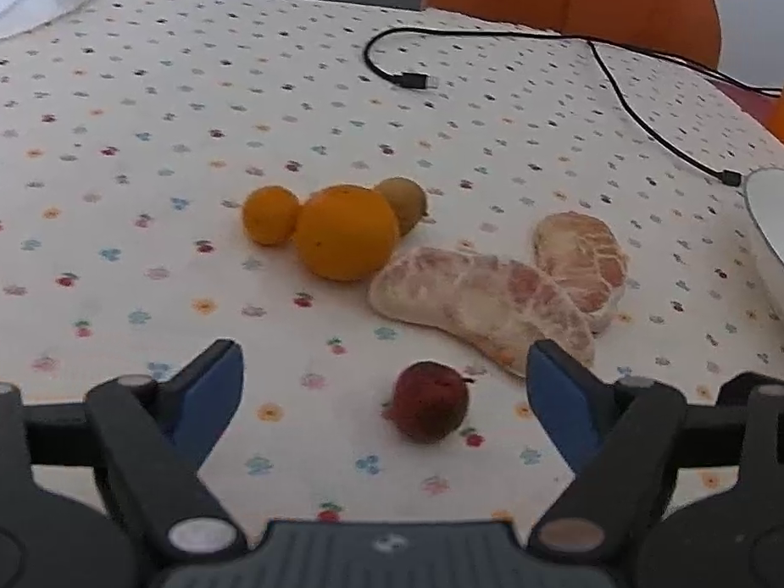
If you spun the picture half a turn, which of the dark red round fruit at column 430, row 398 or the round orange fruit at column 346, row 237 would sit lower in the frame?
the round orange fruit
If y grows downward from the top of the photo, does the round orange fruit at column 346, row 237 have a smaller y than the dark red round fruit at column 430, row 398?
yes
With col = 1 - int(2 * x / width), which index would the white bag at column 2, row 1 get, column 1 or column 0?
column 1
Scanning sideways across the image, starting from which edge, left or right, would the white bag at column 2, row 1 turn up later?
right
